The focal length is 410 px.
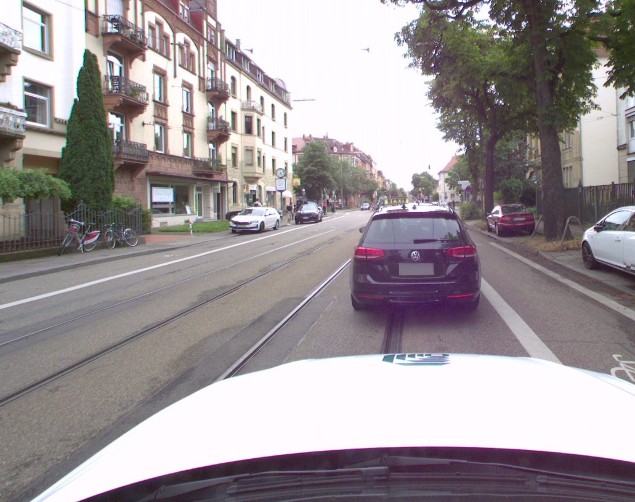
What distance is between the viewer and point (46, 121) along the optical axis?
22628 millimetres

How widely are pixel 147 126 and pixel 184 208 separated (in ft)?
23.8

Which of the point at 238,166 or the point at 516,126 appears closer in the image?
the point at 516,126

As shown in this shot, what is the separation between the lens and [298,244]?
16240 mm

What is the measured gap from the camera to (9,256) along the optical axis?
13710 millimetres

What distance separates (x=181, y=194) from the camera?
125 ft

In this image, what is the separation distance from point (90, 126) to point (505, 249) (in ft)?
51.7

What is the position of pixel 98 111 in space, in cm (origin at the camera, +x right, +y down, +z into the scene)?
(-811, -538, 1737)

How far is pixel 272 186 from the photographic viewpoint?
52.4 meters

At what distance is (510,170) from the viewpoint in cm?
3477

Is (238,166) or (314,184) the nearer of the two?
(238,166)

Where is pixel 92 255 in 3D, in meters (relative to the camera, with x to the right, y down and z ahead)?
(-6.93, 0.01, 15.24)

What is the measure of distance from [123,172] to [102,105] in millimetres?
10207

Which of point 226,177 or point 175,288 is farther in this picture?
point 226,177

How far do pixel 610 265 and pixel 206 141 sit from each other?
3439cm

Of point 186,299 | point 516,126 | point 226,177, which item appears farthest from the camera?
point 226,177

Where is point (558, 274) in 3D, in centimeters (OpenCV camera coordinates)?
(508, 54, 788)

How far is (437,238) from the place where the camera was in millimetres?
4824

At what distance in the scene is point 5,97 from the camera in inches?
785

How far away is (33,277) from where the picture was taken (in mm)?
11681

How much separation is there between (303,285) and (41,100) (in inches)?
825

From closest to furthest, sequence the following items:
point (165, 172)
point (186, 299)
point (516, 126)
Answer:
point (186, 299), point (516, 126), point (165, 172)

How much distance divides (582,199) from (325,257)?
1504cm
